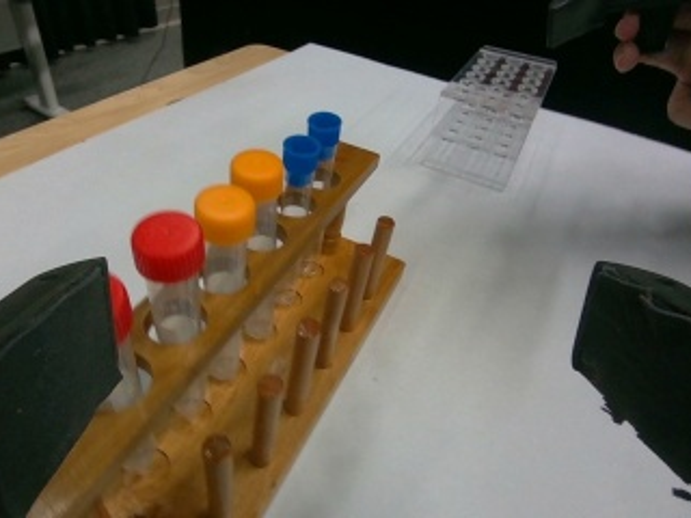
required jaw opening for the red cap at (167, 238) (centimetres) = 2
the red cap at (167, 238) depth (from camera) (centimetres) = 14
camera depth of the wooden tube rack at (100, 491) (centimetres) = 13
